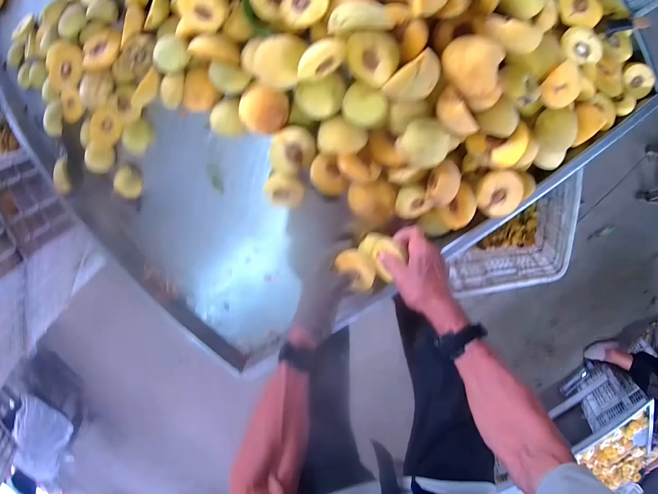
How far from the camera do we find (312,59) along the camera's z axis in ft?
1.104

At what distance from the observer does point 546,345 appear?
115.7cm

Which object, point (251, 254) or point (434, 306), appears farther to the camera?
point (251, 254)

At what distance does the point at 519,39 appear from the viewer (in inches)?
10.56

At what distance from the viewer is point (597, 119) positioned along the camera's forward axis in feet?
1.079

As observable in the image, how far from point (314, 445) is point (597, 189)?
3.772ft

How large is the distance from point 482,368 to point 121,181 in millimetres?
662

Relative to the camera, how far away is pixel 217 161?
52.0cm

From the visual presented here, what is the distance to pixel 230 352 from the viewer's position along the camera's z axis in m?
0.692

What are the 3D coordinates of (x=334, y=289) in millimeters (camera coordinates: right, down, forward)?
(7, 60, 455)

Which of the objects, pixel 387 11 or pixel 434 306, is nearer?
pixel 387 11

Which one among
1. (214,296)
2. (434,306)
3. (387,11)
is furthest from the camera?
(214,296)

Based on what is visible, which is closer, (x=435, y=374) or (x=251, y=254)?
(x=435, y=374)

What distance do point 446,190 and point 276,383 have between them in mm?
346

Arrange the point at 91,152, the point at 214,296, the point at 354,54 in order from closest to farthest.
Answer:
the point at 354,54 < the point at 91,152 < the point at 214,296

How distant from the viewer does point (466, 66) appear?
294 mm

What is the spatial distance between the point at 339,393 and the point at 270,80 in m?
0.679

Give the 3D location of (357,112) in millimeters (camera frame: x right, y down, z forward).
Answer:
(33, -169, 385)

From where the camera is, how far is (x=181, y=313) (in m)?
0.680

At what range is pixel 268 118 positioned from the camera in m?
0.421

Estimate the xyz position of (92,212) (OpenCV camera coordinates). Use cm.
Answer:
(-50.7, -7.5, 55.6)

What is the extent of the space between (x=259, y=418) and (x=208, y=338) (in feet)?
1.263

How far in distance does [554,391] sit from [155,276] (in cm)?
181.8
